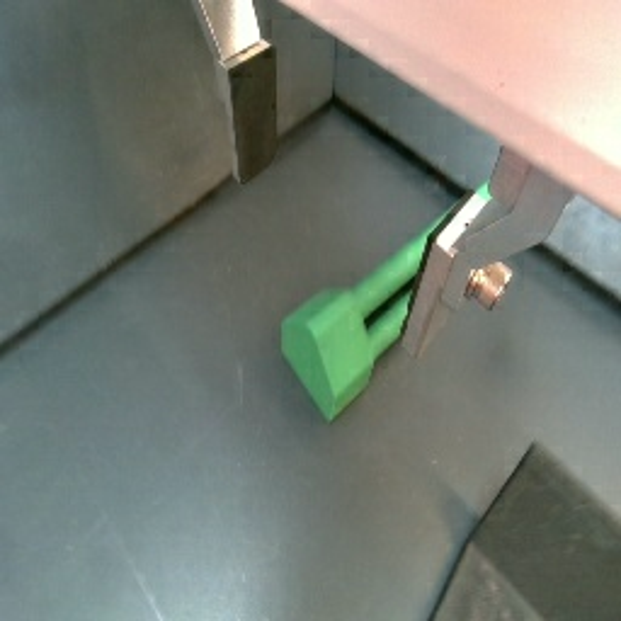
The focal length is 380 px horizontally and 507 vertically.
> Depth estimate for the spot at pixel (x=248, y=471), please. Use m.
0.174 m
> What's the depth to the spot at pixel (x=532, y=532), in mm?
146 mm
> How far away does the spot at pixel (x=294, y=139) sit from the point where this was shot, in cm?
28.7 cm
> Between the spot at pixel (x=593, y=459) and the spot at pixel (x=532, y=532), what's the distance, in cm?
6.5 cm
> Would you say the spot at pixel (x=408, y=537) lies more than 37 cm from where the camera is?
no
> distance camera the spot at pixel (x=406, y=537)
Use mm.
164 mm
